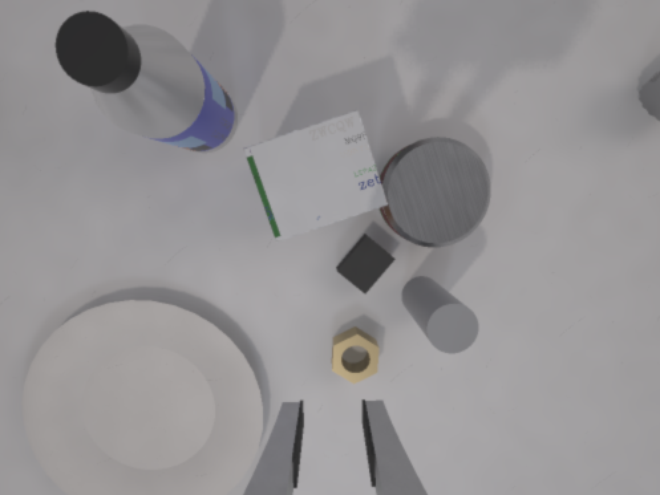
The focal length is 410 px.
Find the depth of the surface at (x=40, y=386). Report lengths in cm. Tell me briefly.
34.8 cm.
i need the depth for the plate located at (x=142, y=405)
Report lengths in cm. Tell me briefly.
Roughly 36.2 cm.
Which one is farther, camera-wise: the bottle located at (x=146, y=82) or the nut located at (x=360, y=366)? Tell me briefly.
The nut is farther.
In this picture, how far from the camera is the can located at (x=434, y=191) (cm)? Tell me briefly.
I'd say 31.1 cm.
